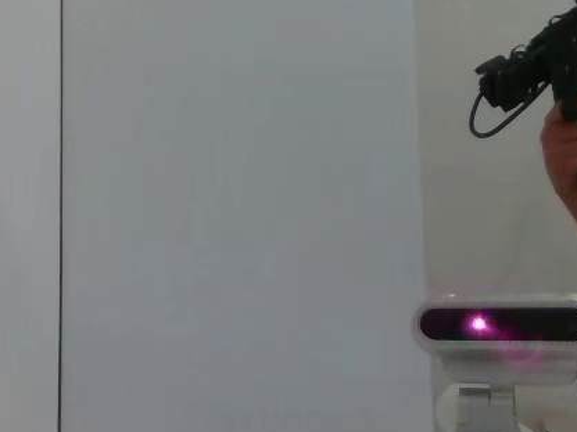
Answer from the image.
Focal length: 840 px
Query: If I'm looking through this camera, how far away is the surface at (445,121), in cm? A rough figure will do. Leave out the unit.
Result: 183
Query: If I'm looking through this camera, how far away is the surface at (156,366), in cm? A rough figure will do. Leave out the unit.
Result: 89
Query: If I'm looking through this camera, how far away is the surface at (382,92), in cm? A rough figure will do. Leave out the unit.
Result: 90
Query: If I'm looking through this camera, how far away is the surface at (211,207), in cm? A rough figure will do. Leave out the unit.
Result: 90
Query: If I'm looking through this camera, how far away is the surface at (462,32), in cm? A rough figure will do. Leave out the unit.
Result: 184
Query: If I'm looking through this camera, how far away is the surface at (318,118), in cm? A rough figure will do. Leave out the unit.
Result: 90
